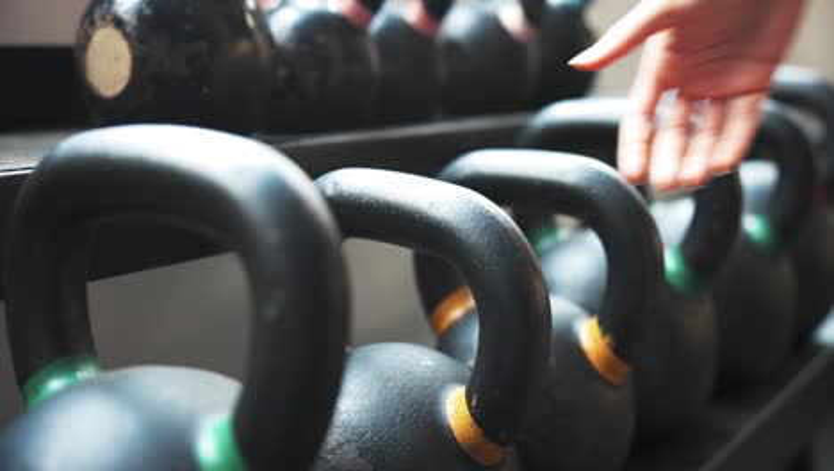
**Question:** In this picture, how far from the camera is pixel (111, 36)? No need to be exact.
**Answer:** Looks like 83 centimeters.

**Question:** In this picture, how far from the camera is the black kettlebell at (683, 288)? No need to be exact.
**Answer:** Looks like 98 centimeters.

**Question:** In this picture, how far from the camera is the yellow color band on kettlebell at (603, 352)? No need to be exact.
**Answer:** Looks like 86 centimeters.

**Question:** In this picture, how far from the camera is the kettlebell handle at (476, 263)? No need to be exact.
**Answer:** Looks like 72 centimeters.

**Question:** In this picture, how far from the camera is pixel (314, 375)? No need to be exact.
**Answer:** Looks like 59 centimeters.

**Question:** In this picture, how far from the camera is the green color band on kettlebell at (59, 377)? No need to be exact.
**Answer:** Looks like 69 centimeters.

